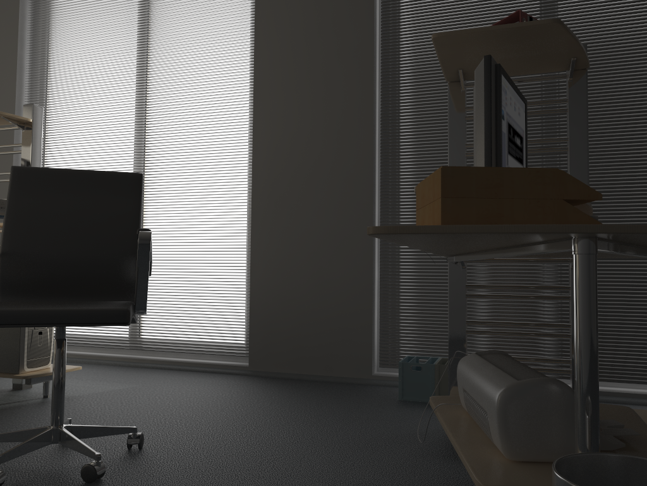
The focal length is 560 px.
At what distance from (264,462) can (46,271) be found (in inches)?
41.5

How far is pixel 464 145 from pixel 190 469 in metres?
1.62

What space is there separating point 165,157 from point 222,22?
1.02m

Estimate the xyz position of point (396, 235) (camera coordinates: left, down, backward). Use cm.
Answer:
(-13, -1, -103)

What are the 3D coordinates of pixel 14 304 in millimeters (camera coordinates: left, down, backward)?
(909, 179, -1647)

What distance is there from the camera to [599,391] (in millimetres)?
2901

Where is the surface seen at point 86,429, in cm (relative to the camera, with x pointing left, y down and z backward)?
(82, 64, -193)

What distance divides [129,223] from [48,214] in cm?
29

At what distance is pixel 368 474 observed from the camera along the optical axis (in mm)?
1806

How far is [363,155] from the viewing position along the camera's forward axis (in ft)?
11.1

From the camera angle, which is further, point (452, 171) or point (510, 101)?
point (510, 101)

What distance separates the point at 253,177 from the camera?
3.60 m

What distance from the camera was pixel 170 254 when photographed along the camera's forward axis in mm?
3833

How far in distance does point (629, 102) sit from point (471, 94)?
83 cm

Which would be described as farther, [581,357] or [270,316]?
[270,316]

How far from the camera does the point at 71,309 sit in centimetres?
164

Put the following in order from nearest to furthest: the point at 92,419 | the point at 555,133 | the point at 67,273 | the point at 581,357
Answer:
1. the point at 581,357
2. the point at 67,273
3. the point at 92,419
4. the point at 555,133

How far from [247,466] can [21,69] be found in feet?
12.6

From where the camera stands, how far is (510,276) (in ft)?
10.3

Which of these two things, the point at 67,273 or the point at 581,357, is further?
the point at 67,273

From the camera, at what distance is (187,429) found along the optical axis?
7.54 ft

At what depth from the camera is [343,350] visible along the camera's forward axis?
3.35m

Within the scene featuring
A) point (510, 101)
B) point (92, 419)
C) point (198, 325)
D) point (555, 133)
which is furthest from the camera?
point (198, 325)
